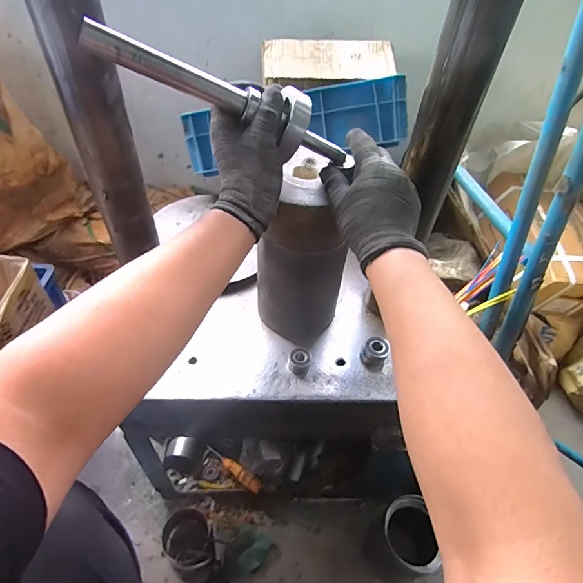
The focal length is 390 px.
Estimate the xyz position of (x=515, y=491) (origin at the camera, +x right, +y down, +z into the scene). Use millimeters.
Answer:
(124, 110, 218)

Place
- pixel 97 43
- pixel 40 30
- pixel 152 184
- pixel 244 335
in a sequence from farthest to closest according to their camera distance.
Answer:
pixel 152 184, pixel 244 335, pixel 40 30, pixel 97 43

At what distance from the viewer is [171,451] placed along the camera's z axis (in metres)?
0.88

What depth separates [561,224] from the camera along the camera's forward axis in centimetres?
50.5

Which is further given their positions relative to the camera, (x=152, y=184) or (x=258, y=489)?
(x=152, y=184)

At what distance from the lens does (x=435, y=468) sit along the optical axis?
0.835 feet

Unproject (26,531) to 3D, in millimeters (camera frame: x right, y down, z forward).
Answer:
(-156, 141, 232)

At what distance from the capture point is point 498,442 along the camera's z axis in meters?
0.23

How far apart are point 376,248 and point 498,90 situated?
951 mm

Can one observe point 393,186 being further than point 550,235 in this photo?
No

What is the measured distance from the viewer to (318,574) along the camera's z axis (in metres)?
0.81

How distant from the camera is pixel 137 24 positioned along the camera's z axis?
868 mm

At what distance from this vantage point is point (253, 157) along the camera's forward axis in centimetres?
39.0

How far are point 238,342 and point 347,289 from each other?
0.740ft

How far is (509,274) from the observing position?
2.036 ft

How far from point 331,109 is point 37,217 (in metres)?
0.82

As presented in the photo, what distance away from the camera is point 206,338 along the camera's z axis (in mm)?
627

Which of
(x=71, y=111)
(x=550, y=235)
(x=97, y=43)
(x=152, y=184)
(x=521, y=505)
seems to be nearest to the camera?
(x=521, y=505)

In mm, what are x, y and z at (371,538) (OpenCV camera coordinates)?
(174, 535, 855)

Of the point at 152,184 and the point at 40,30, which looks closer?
the point at 40,30

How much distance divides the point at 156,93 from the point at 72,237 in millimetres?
438

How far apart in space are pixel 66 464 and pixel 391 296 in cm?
28.1

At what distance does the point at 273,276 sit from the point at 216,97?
24.5 cm
